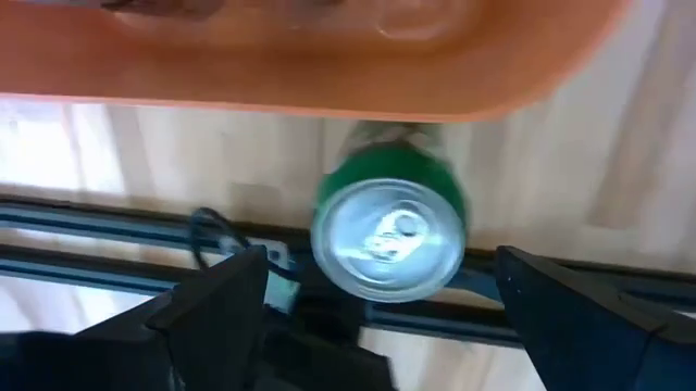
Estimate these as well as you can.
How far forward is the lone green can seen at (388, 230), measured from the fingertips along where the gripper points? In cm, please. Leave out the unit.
2.1

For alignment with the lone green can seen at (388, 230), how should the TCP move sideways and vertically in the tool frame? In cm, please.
right by 0.4, up by 0.0

